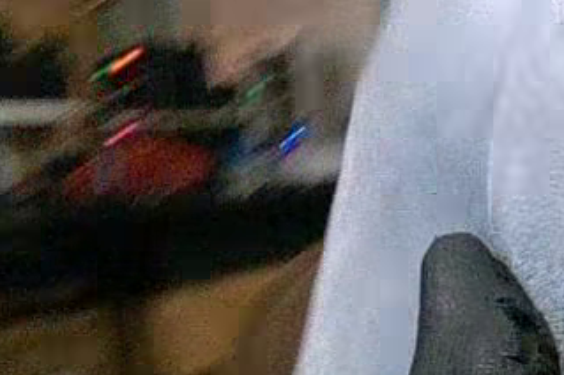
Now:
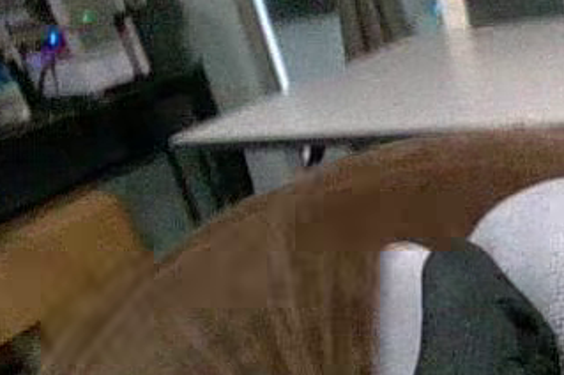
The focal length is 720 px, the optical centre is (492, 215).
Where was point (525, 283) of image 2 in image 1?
moved
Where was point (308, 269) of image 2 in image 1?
hidden
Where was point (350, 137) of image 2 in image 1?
hidden
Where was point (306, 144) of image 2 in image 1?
hidden
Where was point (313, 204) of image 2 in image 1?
hidden
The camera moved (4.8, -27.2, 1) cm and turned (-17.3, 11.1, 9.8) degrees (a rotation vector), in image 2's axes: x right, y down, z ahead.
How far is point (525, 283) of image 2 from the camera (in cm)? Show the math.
Match in image 1: it moved, so can't triangulate
Estimated depth ~ 8.5 cm
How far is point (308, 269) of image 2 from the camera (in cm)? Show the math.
Match in image 1: hidden, so can't triangulate
Estimated depth ~ 76.5 cm
